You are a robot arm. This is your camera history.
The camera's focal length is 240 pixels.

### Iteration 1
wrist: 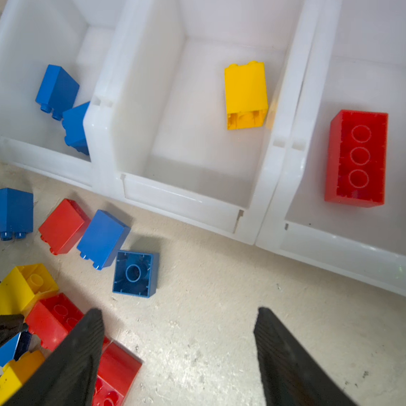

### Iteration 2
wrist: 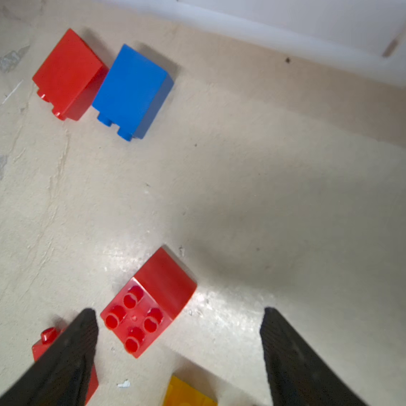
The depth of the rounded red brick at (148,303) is 5.4 inches.
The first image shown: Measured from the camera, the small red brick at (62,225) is 9.0 inches away.
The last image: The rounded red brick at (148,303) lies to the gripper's left.
